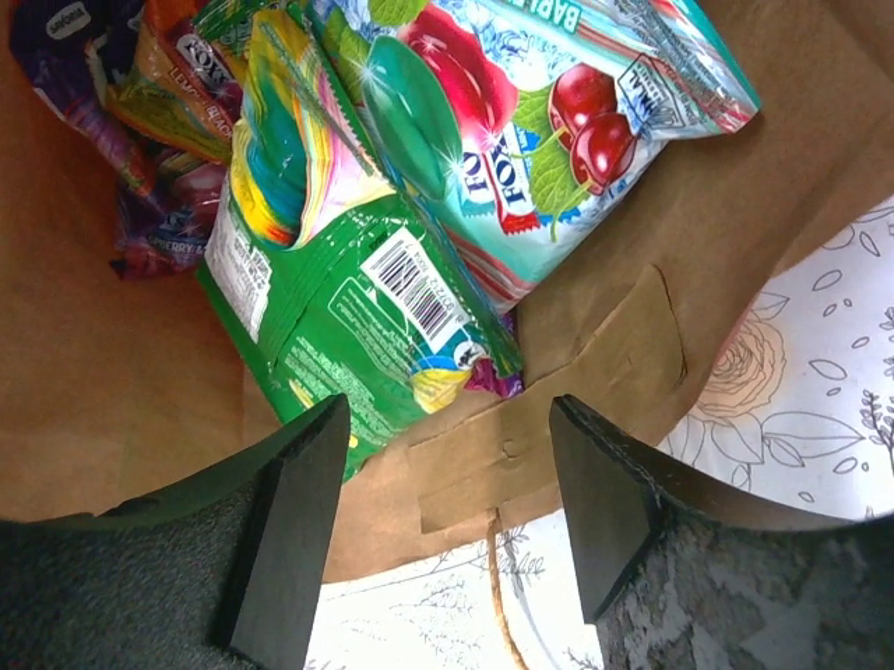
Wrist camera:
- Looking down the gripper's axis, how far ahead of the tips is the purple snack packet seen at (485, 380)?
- 4.9 centimeters.
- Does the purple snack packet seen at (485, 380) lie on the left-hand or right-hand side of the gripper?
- Right.
